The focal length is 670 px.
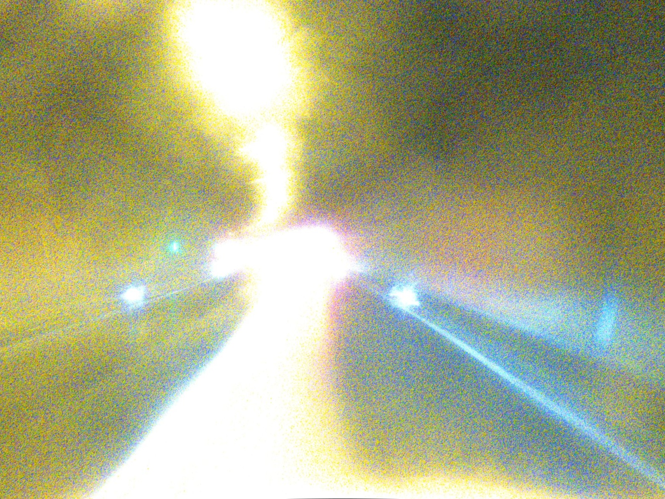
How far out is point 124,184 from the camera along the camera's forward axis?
22517 mm

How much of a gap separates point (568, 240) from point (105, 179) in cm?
1386

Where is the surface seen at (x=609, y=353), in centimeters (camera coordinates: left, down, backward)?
(-367, 131, -887)

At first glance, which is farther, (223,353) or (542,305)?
(542,305)

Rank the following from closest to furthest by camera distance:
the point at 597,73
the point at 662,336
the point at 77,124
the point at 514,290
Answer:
the point at 662,336 → the point at 597,73 → the point at 514,290 → the point at 77,124

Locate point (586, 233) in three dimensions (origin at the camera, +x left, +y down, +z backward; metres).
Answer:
(-3.81, -0.23, -10.00)

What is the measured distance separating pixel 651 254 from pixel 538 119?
4.08m

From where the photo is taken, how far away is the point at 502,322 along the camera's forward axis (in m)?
13.0

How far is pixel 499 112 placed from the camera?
13.6 meters

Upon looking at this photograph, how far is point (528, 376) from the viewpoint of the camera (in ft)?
26.3

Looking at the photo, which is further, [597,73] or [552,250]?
[552,250]

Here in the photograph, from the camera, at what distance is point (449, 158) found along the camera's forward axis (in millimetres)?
18497

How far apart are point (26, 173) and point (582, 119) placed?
11.5 m

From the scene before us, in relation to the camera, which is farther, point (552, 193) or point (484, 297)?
point (484, 297)

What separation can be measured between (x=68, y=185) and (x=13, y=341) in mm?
7834

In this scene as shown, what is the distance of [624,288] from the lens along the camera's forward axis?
8.95 m

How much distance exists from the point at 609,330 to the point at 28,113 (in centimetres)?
1172

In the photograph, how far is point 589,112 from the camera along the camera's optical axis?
31.6ft

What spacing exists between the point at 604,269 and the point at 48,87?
38.1 feet

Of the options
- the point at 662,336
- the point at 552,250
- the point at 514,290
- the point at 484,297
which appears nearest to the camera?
the point at 662,336

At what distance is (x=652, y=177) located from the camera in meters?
8.09

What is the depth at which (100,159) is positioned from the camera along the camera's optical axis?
63.4 feet

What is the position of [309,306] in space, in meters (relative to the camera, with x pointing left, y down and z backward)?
(1.02, 2.44, -30.20)
